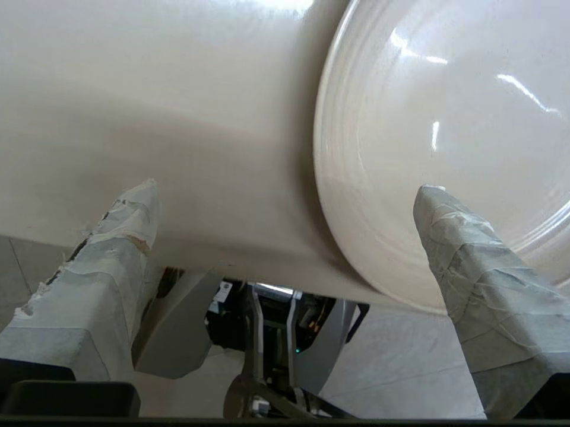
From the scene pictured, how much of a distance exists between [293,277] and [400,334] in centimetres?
131.1

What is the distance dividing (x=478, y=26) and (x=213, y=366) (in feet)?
4.592

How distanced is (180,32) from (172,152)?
2.00 inches

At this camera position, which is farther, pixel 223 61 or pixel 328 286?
pixel 328 286

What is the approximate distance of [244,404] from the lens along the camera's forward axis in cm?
78.0

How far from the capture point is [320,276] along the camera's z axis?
0.771ft

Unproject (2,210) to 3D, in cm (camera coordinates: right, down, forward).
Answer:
(-12.8, -0.1, 16.5)

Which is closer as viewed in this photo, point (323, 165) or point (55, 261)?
point (323, 165)

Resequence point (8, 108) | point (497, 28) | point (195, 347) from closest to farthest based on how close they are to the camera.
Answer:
1. point (8, 108)
2. point (497, 28)
3. point (195, 347)

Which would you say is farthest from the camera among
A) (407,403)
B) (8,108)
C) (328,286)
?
(407,403)

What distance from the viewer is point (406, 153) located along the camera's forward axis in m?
0.207

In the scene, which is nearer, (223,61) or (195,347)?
(223,61)

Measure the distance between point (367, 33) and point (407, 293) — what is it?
0.147 m

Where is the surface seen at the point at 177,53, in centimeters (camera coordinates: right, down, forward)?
(-4.5, -6.6, 15.8)

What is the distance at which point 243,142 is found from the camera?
0.182 metres

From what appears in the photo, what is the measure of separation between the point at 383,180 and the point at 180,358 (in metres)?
0.967

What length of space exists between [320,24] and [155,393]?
149.9cm

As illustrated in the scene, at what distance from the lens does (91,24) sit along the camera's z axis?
0.146 meters

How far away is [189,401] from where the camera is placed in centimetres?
142.8

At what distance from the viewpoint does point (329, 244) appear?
225 millimetres

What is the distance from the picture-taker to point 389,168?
0.209 meters

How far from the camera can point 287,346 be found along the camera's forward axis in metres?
0.988

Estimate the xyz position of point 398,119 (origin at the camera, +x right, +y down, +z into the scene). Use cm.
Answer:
(5.6, -4.7, 19.7)
